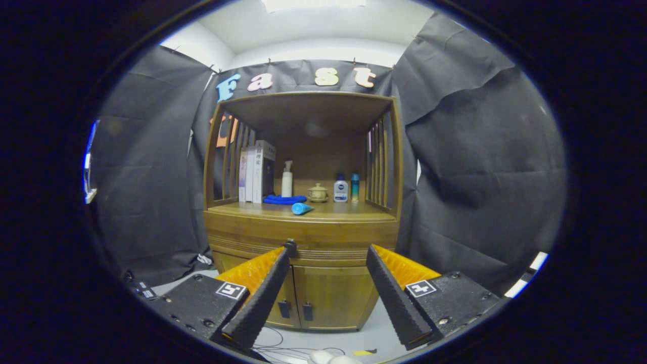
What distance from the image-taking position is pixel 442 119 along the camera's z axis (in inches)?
25.67

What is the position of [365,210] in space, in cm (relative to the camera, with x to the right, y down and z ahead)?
(12.6, 9.9, 53.7)

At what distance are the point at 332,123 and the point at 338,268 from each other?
1.946 ft

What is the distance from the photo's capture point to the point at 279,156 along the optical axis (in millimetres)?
747

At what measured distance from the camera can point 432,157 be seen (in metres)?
0.804

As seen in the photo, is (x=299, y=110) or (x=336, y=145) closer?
(x=299, y=110)

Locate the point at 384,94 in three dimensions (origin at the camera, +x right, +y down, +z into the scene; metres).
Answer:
(0.461, -0.835, 1.066)

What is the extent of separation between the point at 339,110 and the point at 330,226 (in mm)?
411

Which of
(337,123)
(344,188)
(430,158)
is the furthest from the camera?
(430,158)

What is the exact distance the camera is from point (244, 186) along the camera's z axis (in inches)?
23.52

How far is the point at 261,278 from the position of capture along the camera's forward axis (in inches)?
3.31

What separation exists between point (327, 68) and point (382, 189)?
133.3 centimetres

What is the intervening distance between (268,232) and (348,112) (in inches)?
19.44

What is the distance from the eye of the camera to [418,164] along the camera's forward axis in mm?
1003

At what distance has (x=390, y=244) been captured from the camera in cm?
40.6

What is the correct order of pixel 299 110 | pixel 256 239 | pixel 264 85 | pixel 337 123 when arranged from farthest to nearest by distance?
pixel 264 85 > pixel 337 123 > pixel 299 110 > pixel 256 239

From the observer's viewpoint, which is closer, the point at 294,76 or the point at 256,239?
the point at 256,239

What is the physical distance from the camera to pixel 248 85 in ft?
3.403

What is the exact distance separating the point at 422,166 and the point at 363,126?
0.583 meters

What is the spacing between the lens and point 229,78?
988 mm

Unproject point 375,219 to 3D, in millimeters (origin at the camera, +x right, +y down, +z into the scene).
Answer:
(126, 107, 412)

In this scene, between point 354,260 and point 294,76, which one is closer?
point 354,260

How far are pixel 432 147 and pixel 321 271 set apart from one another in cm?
91.7
